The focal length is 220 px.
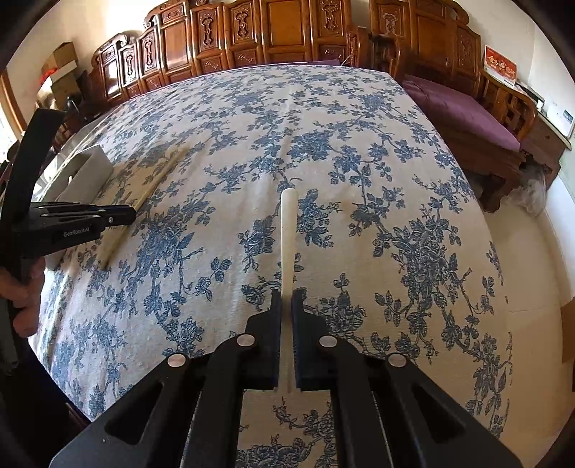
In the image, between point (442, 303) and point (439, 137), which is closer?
point (442, 303)

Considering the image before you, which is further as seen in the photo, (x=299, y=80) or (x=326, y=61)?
(x=326, y=61)

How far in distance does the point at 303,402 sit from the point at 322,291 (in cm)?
7.5

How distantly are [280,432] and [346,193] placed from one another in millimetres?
194

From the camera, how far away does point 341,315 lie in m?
0.136

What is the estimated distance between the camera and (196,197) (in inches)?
8.14

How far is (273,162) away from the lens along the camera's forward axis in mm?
221

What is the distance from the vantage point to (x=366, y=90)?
344 millimetres

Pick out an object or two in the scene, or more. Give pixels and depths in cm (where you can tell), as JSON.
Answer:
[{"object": "grey tray", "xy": [90, 169]}, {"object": "purple cushion", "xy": [463, 111]}, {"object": "white utensil handle", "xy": [288, 230], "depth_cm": 14.9}, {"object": "chopstick", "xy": [151, 190], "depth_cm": 22.4}]

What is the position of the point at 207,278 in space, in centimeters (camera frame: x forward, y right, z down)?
(15.8, -5.9, 2.7)

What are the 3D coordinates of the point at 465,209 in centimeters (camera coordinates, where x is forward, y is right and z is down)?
(17.2, 18.6, -3.5)

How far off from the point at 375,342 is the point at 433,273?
72mm

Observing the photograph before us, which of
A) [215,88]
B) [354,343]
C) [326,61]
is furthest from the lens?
[326,61]

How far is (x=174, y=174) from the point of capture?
0.233 m

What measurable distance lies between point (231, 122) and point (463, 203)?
1.064ft

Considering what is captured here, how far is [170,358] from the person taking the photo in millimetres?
63

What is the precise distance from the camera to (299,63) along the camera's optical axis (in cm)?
85.0

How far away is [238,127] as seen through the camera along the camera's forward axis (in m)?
0.278
